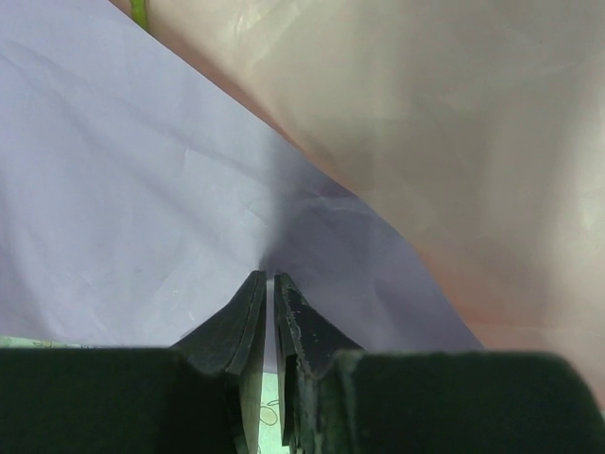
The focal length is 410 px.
how about the point at column 116, row 100, is it farther than 12 cm from the camera yes
If you measured straight from the point at column 101, row 317 to the point at column 433, row 170 with a ruler, what would you get? approx. 16.3 cm
What's the depth to the point at column 252, row 348? approx. 7.8 cm
Depth estimate for the point at column 101, row 317, please. approx. 19.1 cm
Estimate depth: the point at column 425, row 126. approx. 12.4 cm
Could you estimate how far the point at column 433, row 170 is from the camera? approx. 12.6 cm
Let me know the depth of the point at column 476, row 57. approx. 11.5 cm
how far away is the point at column 252, row 348 from the point at column 476, row 57 approx. 9.7 cm
